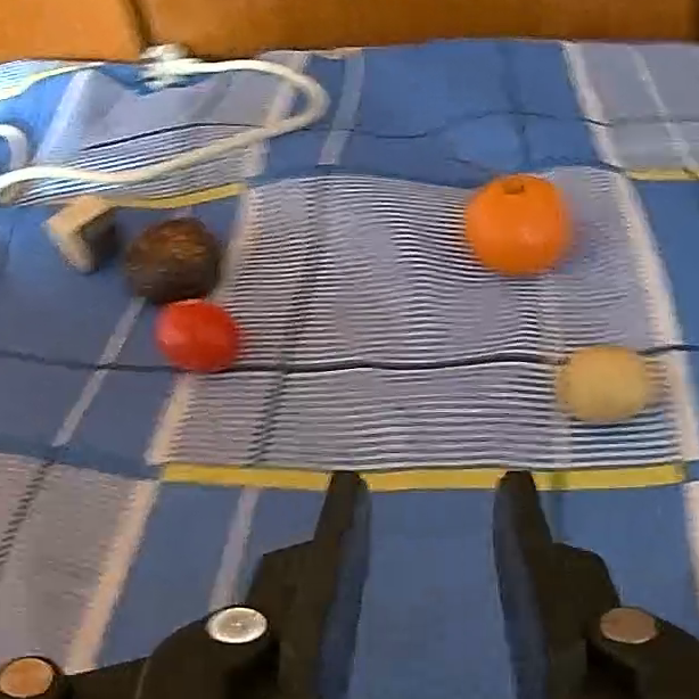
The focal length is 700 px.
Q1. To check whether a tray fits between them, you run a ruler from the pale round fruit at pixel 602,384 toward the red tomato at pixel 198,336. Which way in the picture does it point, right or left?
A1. Left

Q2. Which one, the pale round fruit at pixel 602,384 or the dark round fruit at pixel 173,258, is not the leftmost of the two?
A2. The pale round fruit

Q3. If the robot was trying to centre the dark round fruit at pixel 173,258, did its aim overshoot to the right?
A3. Yes

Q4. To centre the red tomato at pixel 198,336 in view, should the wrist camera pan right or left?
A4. Left

